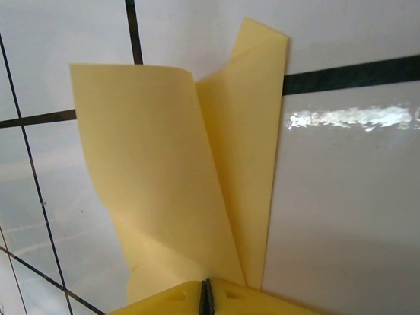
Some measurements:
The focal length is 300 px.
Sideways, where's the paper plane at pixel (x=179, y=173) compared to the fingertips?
0.8 centimeters to the left or so.

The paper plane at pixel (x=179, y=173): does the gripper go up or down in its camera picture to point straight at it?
Up, in its own frame.

